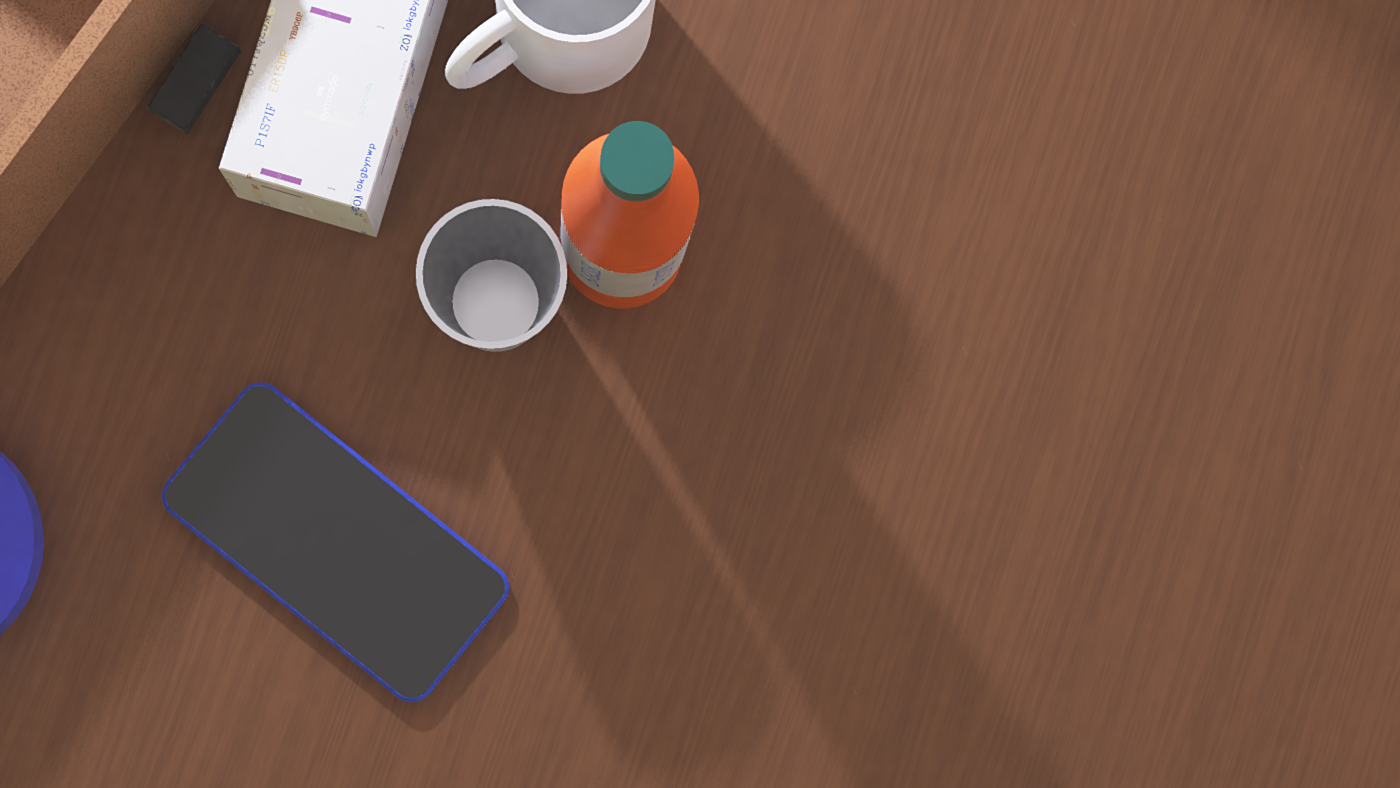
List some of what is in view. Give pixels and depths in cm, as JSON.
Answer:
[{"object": "mug", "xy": [555, 50], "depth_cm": 123.5}, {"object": "phone", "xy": [335, 542], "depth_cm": 128.4}]

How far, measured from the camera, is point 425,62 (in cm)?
130.2

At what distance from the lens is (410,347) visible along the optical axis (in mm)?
1304

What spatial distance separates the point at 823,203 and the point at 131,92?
1.107ft

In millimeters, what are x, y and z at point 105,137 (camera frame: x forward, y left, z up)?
(1295, 286, 123)

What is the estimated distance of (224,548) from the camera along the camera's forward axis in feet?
4.203

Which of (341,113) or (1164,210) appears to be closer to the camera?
(341,113)

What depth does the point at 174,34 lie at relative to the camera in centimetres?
129.0

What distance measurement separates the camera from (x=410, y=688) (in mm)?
1279

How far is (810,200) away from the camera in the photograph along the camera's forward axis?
4.339 ft

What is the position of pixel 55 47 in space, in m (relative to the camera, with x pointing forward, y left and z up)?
(1.307, 0.312, 0.168)

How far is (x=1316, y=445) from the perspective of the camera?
1.324 m

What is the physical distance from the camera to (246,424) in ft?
4.225

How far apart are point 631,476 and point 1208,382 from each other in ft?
0.942

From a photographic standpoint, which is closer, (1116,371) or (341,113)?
(341,113)

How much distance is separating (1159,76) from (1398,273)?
0.153m

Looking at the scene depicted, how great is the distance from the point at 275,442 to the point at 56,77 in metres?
0.207

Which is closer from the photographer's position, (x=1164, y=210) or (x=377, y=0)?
(x=377, y=0)
